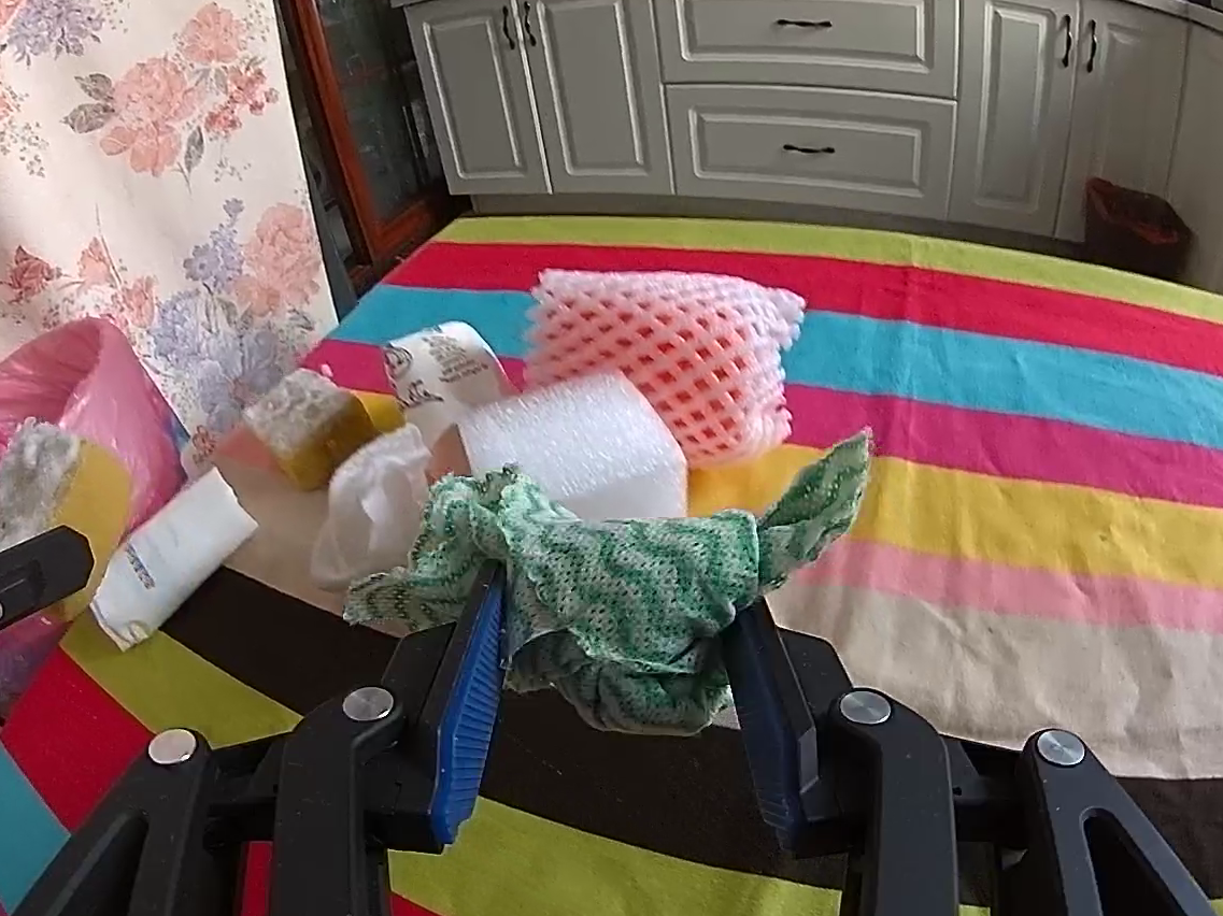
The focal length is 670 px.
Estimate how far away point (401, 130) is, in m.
2.05
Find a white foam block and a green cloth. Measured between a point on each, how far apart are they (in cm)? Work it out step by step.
White foam block: pixel (587, 439), depth ≈ 20.4 cm
Green cloth: pixel (617, 613), depth ≈ 10.2 cm
Offset in the image plane ≈ 2.6 cm
Depth offset = 20.4 - 10.2 = 10.2 cm
Straight-line distance = √(offset in the image plane² + depth offset²) = √(2.6² + 10.2²) = 10.5 cm
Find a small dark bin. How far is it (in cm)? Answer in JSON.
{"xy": [1137, 230], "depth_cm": 104.6}
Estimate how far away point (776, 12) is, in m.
1.32
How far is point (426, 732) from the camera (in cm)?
7.2
